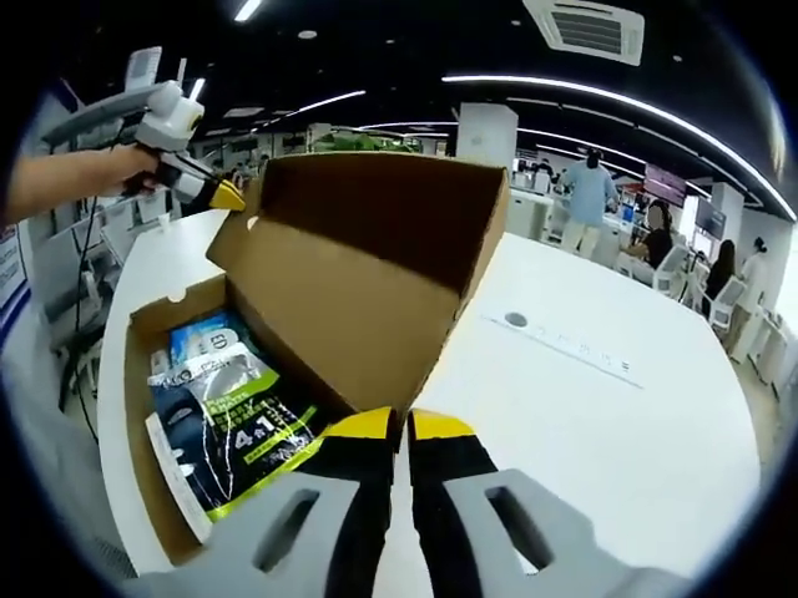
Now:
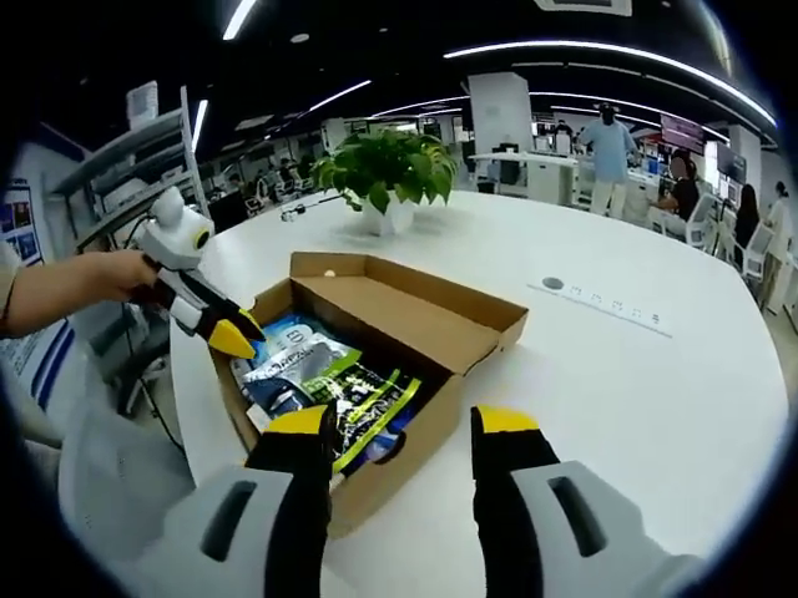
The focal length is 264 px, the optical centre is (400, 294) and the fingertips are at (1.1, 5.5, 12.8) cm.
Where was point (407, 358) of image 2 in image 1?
[322, 397]
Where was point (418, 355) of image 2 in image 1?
[336, 395]
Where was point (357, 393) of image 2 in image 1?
[261, 427]
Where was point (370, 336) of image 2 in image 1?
[289, 360]
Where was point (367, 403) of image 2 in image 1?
[270, 442]
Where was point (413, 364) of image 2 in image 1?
[328, 408]
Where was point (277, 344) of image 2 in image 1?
[198, 346]
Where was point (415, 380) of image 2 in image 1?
[329, 427]
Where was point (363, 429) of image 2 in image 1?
[262, 473]
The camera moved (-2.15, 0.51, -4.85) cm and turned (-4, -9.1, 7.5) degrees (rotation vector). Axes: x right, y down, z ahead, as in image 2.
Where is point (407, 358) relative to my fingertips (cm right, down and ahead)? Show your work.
In image 1: (322, 397)
Lens distortion: too large to triangulate
Estimated depth ≈ 22.5 cm
Right of the camera = (x - centre x) · depth / focal length = (407 - 400) · 22.5 / 264 = 0.6 cm
Down from the camera = (y - centre y) · depth / focal length = (358 - 294) · 22.5 / 264 = 5.5 cm
Offset = (right, down, depth) - fingertips = (0.6, 5.5, 22.5) - (1.1, 5.5, 12.8) = (-0.5, 0.0, 9.7) cm
Between the fingers? no
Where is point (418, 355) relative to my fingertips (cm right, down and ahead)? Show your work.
In image 1: (336, 395)
Lens distortion: too large to triangulate
Estimated depth ≈ 21.4 cm
Right of the camera ≈ 1.5 cm
Down from the camera ≈ 5.1 cm
Offset = (right, down, depth) - fingertips = (1.5, 5.1, 21.4) - (1.1, 5.5, 12.8) = (0.4, -0.4, 8.6) cm
Between the fingers? no
